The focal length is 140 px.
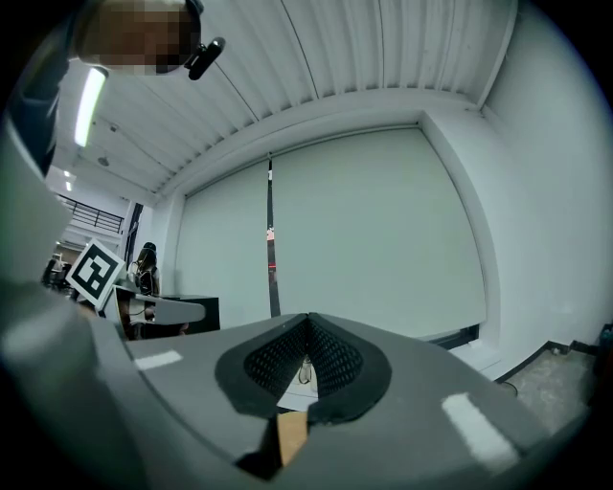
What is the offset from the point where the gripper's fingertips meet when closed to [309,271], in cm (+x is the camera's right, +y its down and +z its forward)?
(2.5, 15.6, 106.7)

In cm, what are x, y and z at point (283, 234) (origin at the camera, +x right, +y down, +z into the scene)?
(-22.6, -9.9, 132.6)

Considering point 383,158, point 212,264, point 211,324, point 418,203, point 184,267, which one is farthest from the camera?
point 184,267

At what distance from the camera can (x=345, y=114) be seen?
3.855 ft

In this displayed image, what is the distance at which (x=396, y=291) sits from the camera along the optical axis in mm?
917

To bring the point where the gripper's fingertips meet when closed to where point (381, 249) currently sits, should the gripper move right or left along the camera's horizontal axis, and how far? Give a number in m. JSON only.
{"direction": "right", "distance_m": 0.556}

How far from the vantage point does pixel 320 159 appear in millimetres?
1373

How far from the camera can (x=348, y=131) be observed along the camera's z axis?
1332 mm

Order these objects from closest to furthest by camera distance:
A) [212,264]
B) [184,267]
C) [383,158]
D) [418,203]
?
[418,203] → [383,158] → [212,264] → [184,267]

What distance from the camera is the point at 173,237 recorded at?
191.6cm

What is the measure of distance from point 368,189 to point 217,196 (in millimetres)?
1898

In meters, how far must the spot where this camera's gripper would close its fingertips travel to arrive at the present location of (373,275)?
1.027

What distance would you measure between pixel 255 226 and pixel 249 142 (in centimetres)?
107.2

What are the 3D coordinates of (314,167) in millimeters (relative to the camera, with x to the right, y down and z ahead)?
(71, -789, 1372)

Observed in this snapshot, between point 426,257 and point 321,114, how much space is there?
1.694 meters

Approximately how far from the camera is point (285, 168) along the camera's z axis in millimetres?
1498

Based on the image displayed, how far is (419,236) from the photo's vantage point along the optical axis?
930mm

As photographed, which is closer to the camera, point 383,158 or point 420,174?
point 420,174

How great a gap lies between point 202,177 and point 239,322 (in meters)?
2.143

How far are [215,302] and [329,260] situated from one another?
904 mm

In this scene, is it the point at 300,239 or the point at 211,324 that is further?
the point at 300,239

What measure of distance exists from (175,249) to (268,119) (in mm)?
2388

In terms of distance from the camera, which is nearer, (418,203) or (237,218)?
(418,203)

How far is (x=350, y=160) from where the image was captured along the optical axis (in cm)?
125.6

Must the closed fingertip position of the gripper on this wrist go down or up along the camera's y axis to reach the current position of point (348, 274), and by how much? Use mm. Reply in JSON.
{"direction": "down", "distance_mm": 162}

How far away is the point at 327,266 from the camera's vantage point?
1.132 m

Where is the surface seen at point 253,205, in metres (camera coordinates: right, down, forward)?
(-0.592, -0.442, 1.504)
